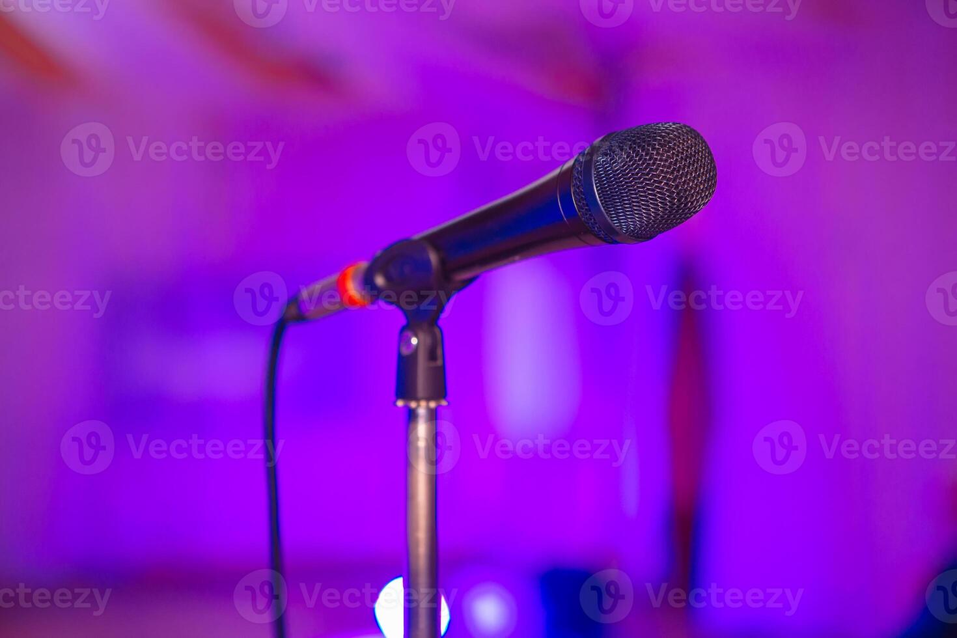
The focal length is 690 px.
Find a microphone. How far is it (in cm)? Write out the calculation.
Location: (556, 214)
Edge pixels: (284, 318), (713, 157)
Size in the image = sqrt((713 - 284)**2 + (318 - 157)**2) = 458 px
Actual size ~ 18.7 cm
Depth = focal length * actual size / size in the image = 690 * 18.7 / 458 = 28.2 cm
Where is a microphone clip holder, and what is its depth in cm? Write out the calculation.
Location: (421, 312)
Edge pixels: (406, 239), (427, 403)
Size in the image = sqrt((427 - 406)**2 + (403 - 239)**2) = 165 px
Actual size ~ 7.6 cm
Depth = focal length * actual size / size in the image = 690 * 7.6 / 165 = 31.8 cm
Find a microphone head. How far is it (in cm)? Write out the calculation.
Location: (642, 181)
Edge pixels: (575, 207), (711, 155)
Size in the image = sqrt((711 - 575)**2 + (207 - 155)**2) = 146 px
Actual size ~ 5.8 cm
Depth = focal length * actual size / size in the image = 690 * 5.8 / 146 = 27.4 cm
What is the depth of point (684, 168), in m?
0.276
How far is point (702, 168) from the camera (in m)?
0.281
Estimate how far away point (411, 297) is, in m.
0.318
